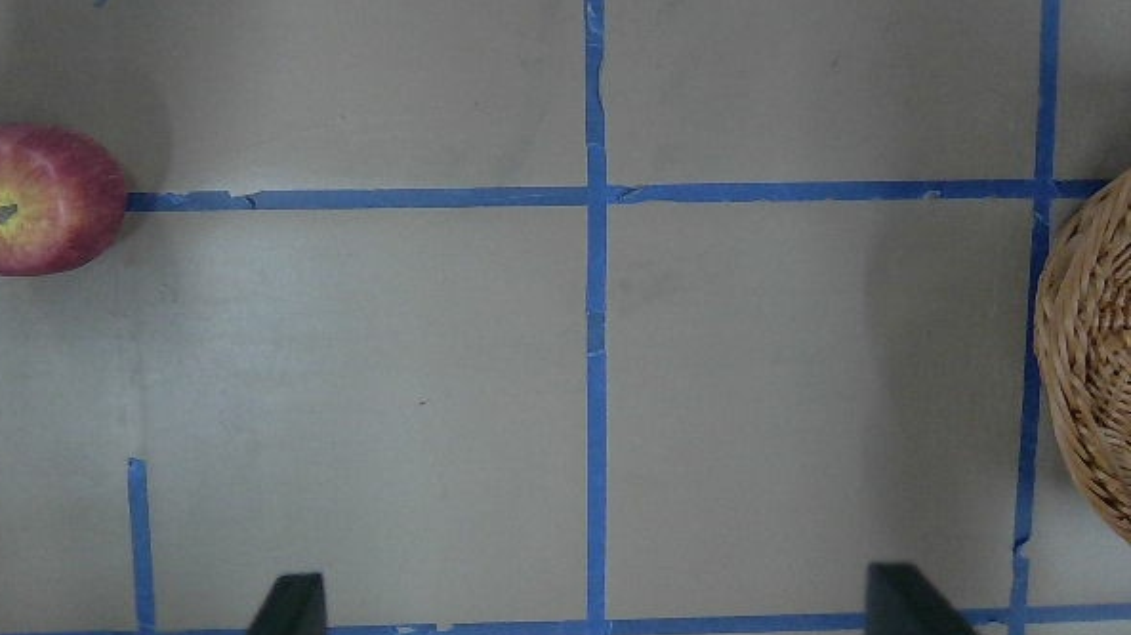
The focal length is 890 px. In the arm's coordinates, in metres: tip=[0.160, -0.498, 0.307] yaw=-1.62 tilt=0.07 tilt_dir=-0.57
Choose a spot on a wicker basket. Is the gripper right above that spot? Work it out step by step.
Wicker basket: at (1082, 315)
Spot straight below the gripper: (533, 354)
Gap right in the picture: about 0.247 m
Gap up in the picture: about 0.021 m
Picture right, in the arm's axes = (cos(yaw), sin(yaw)) = (cos(-1.62), sin(-1.62)) = (-0.049, -0.999)
Picture up, in the arm's axes = (-sin(yaw), cos(yaw)) = (0.999, -0.049)
Move = gap right * picture right + gap up * picture up = 0.247 * (-0.049, -0.999) + 0.021 * (0.999, -0.049) = (0.009, -0.248) m
Target = tip + move = (0.160, -0.498) + (0.009, -0.248) = (0.169, -0.746) m
Distance to move = sqrt(0.009^2 + (-0.248)^2) = 0.248 m
Lined up (within 0.02 m)? 0.248 >= 0.02, so no
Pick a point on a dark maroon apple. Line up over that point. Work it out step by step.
Dark maroon apple: at (27, 197)
Spot straight below the gripper: (533, 354)
Gap right in the picture: about -0.226 m
Gap up in the picture: about 0.085 m
Picture right, in the arm's axes = (cos(yaw), sin(yaw)) = (cos(-1.62), sin(-1.62)) = (-0.049, -0.999)
Picture up, in the arm's axes = (-sin(yaw), cos(yaw)) = (0.999, -0.049)
Move = gap right * picture right + gap up * picture up = -0.226 * (-0.049, -0.999) + 0.085 * (0.999, -0.049) = (0.096, 0.222) m
Target = tip + move = (0.160, -0.498) + (0.096, 0.222) = (0.256, -0.276) m
Distance to move = sqrt(0.096^2 + 0.222^2) = 0.242 m
Lined up to begin with (within 0.02 m)? 0.242 >= 0.02, so no
